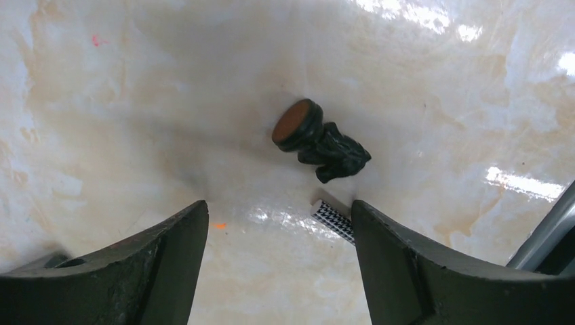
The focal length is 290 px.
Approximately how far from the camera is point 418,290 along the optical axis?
0.247 ft

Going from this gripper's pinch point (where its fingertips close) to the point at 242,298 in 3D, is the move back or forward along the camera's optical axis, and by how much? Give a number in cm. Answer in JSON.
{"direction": "forward", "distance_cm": 3.5}

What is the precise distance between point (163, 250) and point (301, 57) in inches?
3.51

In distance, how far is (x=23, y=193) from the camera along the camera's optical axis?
16.1 cm

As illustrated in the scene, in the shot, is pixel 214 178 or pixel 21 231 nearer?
pixel 214 178

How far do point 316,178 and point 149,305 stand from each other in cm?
8.9

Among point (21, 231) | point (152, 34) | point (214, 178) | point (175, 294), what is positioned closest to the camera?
point (175, 294)

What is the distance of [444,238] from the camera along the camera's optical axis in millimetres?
155

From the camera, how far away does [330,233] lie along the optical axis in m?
0.158

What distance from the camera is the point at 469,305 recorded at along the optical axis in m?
0.056

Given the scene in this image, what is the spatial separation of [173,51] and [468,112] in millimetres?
130

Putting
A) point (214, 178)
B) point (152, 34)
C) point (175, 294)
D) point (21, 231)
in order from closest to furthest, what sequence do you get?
1. point (175, 294)
2. point (152, 34)
3. point (214, 178)
4. point (21, 231)

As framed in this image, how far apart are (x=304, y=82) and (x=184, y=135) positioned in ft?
0.202

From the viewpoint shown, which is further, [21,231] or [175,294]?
[21,231]

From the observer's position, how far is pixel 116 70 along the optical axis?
0.422 feet

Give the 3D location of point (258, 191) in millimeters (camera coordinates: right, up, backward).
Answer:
(-15, -14, -150)

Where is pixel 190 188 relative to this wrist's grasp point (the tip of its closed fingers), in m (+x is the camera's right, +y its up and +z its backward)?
(-0.047, 0.008, -0.003)

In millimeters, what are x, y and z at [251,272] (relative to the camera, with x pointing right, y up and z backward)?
(-21, -64, -174)

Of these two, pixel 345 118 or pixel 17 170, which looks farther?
pixel 17 170

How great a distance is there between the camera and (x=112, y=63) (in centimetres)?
12.8

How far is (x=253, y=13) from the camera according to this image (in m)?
0.116

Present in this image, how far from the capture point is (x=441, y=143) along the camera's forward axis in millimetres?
133

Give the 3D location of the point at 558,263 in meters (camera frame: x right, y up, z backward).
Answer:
(0.140, -0.051, -0.150)

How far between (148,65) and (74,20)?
3.4cm

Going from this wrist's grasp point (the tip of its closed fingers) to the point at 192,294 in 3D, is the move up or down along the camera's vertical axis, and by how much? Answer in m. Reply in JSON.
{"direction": "down", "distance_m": 0.035}

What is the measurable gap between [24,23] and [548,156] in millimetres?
237

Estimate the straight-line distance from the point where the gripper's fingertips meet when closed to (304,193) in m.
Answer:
0.014
